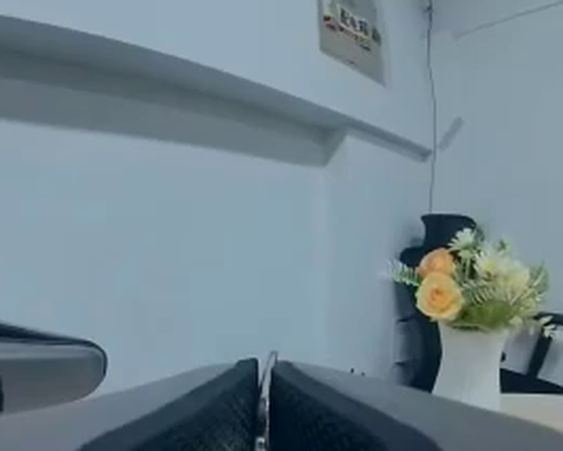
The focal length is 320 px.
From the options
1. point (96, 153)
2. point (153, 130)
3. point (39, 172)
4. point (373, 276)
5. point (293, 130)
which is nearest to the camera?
point (39, 172)

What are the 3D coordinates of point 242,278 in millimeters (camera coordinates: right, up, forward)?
(-120, -164, 972)

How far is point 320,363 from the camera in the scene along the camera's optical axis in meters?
1.20

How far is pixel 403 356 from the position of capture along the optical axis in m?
1.44

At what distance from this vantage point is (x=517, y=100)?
4.267ft

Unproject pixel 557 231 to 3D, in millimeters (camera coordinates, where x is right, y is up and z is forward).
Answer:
(1247, -48, 1194)

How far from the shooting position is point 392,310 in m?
1.37

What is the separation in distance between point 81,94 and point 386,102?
3.681 feet

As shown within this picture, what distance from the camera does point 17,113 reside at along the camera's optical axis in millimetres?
557

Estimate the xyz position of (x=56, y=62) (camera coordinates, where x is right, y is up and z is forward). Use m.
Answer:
(-0.537, 0.383, 0.600)

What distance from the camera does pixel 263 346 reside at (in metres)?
1.03

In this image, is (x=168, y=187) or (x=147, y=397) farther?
(x=168, y=187)

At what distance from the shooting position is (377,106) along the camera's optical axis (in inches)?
47.30

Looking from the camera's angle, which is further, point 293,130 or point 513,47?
point 513,47

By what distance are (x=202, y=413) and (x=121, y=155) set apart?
78.3 centimetres

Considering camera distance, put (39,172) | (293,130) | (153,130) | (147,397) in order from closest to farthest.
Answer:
(147,397)
(39,172)
(153,130)
(293,130)

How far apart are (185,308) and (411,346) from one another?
46.08 inches

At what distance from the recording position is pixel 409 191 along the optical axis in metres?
1.46

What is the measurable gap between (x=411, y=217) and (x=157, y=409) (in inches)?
60.67

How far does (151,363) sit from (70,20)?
831 millimetres

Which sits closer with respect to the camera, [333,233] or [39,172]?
[39,172]

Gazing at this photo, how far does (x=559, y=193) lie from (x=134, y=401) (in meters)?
1.72

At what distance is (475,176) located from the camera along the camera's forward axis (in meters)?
1.49
